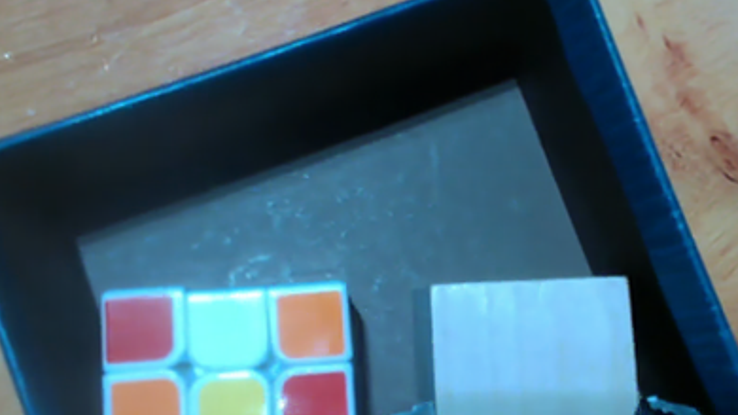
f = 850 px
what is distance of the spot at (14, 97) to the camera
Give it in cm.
26.5 cm
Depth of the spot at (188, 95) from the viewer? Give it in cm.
19.9 cm
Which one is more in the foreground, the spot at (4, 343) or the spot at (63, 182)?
The spot at (4, 343)
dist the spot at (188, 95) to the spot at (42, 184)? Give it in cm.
5.1 cm
